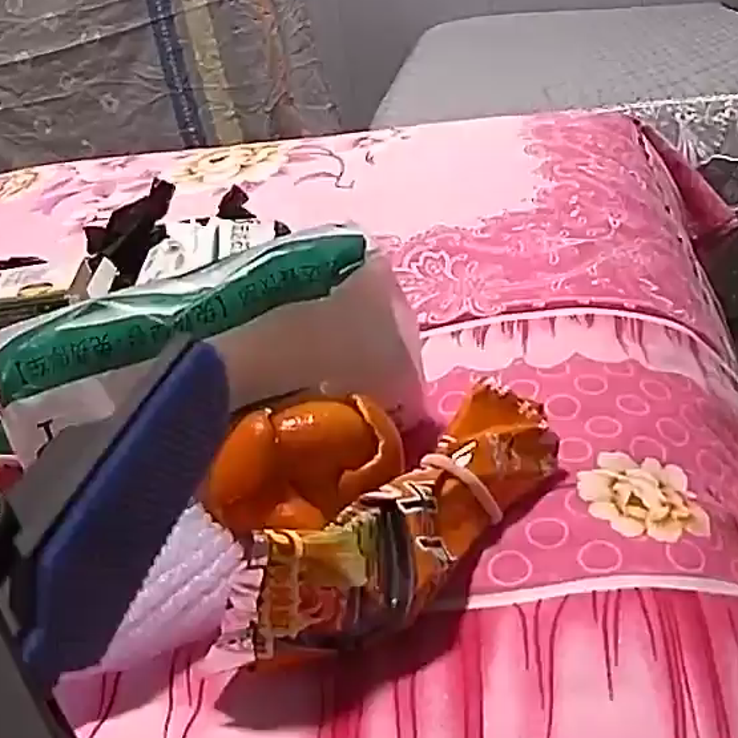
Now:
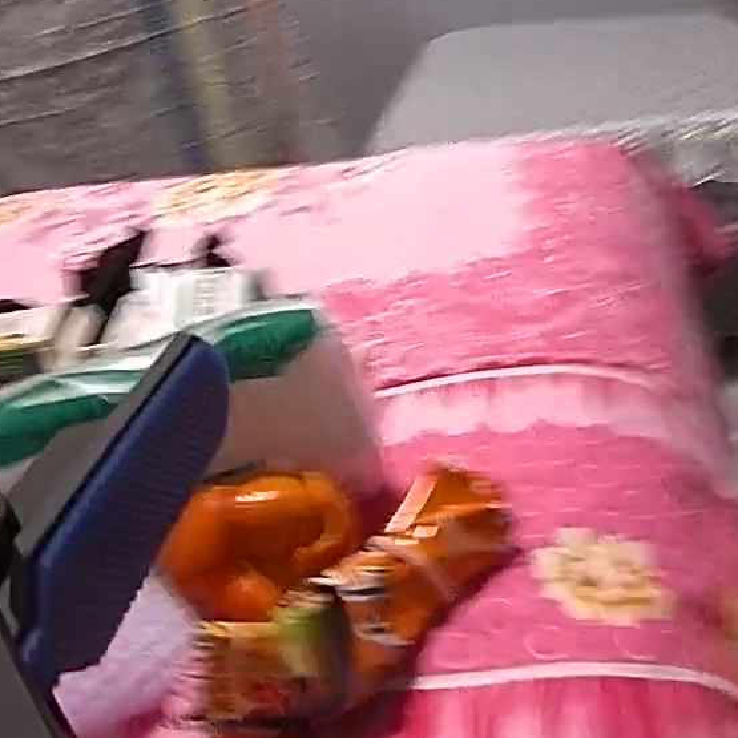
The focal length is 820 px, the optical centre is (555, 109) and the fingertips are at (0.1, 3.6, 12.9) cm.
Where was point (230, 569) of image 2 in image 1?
[274, 496]
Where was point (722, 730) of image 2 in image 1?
out of view
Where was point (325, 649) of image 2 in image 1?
[384, 561]
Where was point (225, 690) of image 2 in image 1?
[283, 602]
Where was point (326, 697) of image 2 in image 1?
[383, 611]
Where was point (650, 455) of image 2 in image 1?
[683, 389]
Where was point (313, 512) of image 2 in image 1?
[361, 435]
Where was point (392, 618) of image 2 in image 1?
[445, 535]
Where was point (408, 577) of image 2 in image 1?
[458, 495]
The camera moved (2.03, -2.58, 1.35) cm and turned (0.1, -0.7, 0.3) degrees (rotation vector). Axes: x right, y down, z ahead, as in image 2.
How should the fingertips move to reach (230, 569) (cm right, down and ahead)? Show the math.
In image 1: (274, 496)
Lens distortion: too large to triangulate
Depth ≈ 23.1 cm
Right of the camera ≈ -11.0 cm
Down from the camera ≈ 15.7 cm
Offset = (right, down, depth) − fingertips = (-11.0, 15.7, 23.1) − (0.1, 3.6, 12.9) = (-11.1, 12.1, 10.2) cm
Between the fingers? no
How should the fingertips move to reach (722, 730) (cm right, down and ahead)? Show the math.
In image 1: out of view, so can't triangulate
Depth ≈ 20.2 cm
Right of the camera ≈ 5.4 cm
Down from the camera ≈ 19.8 cm
Offset = (right, down, depth) − fingertips = (5.4, 19.8, 20.2) − (0.1, 3.6, 12.9) = (5.3, 16.2, 7.3) cm
Between the fingers? no
